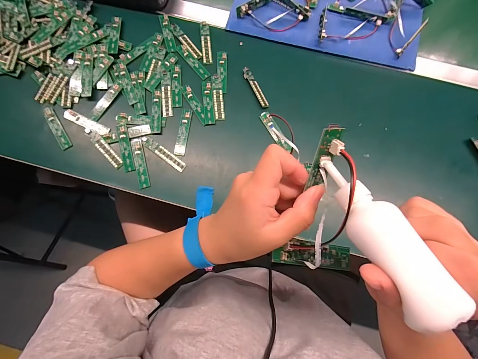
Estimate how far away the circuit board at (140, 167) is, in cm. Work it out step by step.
Edges: (135, 138), (145, 188)
Physical size: about 8.4 cm
Size in the image = sqrt((145 - 135)^2 + (188 - 138)^2) = 51 px
Focal length: about 240 px
Distance = focal length * physical size / size in the image = 240 * 8.4 / 51 = 39.5 cm
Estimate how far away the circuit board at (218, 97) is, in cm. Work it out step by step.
Edges: (216, 73), (220, 120)
Physical size: about 8.4 cm
Size in the image = sqrt((220 - 216)^2 + (120 - 73)^2) = 47 px
Distance = focal length * physical size / size in the image = 240 * 8.4 / 47 = 42.9 cm
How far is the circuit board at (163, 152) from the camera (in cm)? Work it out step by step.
Edges: (141, 137), (184, 169)
Physical size: about 8.9 cm
Size in the image = sqrt((184 - 141)^2 + (169 - 137)^2) = 54 px
Distance = focal length * physical size / size in the image = 240 * 8.9 / 54 = 39.6 cm
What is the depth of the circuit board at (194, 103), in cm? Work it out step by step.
Edges: (181, 87), (205, 124)
Physical size: about 7.8 cm
Size in the image = sqrt((205 - 181)^2 + (124 - 87)^2) = 44 px
Distance = focal length * physical size / size in the image = 240 * 7.8 / 44 = 42.5 cm
